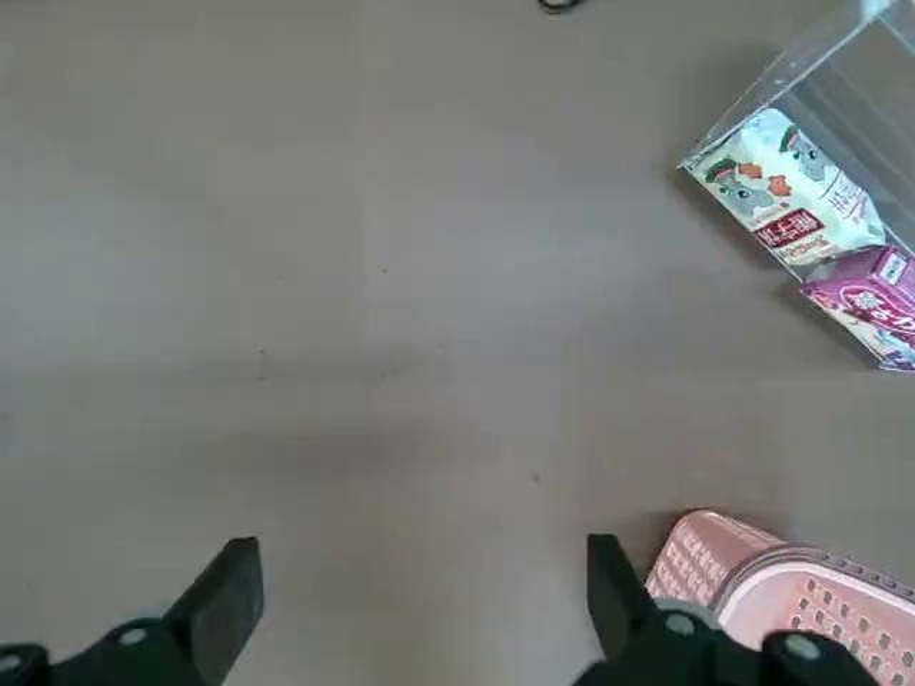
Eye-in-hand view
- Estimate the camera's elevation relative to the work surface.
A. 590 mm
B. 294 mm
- A
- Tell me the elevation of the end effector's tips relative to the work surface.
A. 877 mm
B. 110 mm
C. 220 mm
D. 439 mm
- D
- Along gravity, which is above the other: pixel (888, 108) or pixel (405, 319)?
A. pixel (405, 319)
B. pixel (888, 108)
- B
